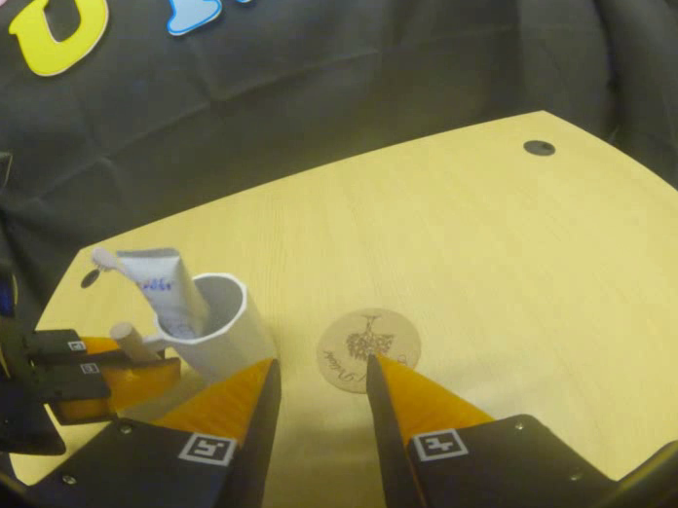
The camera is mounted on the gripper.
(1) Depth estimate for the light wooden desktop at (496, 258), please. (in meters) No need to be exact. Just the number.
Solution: 0.31
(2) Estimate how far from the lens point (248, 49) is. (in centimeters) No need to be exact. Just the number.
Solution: 41
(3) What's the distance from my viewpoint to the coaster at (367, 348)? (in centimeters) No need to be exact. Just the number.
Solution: 27
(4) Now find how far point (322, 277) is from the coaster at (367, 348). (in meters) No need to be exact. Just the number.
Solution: 0.12
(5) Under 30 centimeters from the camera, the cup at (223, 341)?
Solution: Yes.
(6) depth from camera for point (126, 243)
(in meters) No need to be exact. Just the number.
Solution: 0.52
